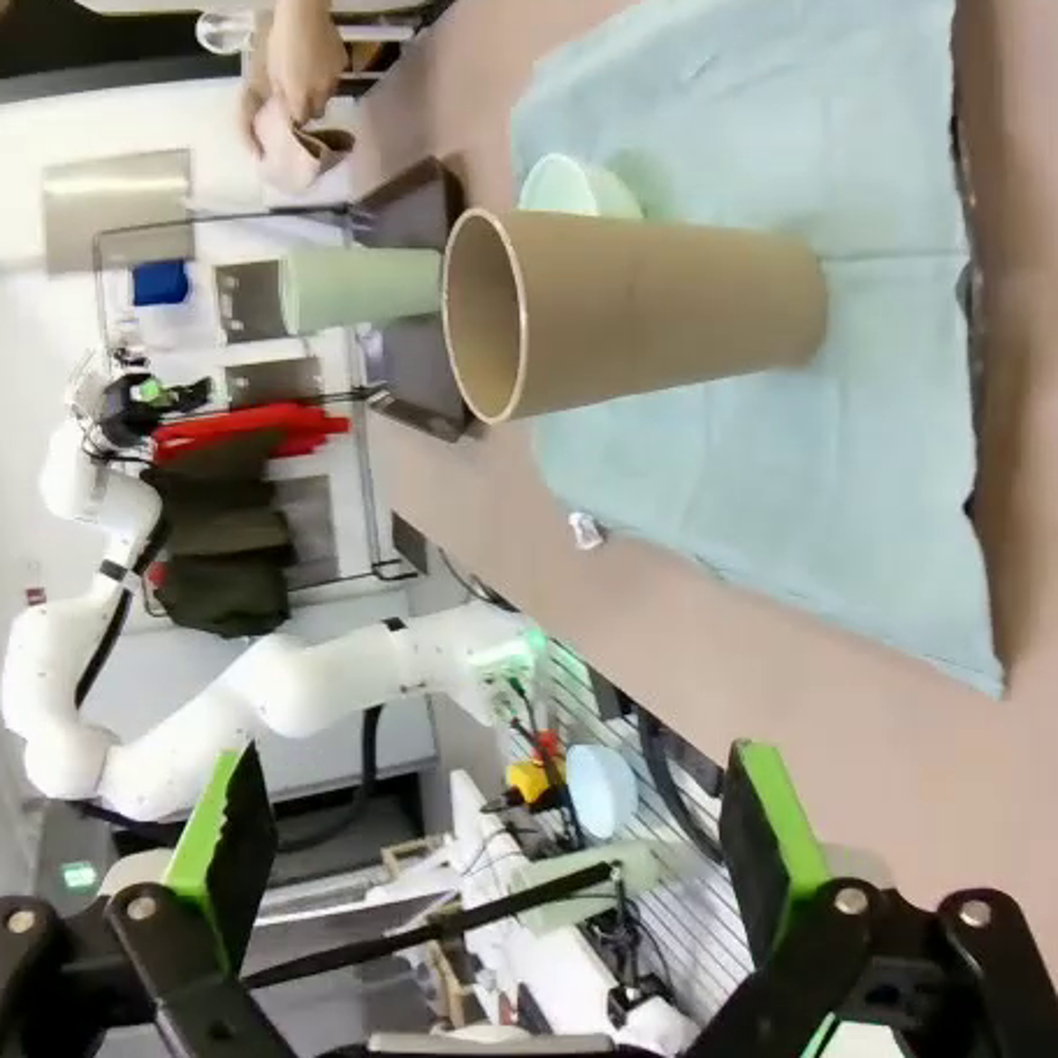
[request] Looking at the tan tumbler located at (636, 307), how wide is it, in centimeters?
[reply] 7.6
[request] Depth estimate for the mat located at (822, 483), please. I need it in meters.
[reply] 0.375
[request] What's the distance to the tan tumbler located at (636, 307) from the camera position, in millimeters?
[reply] 309
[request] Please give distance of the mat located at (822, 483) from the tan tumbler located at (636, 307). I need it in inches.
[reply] 5.4
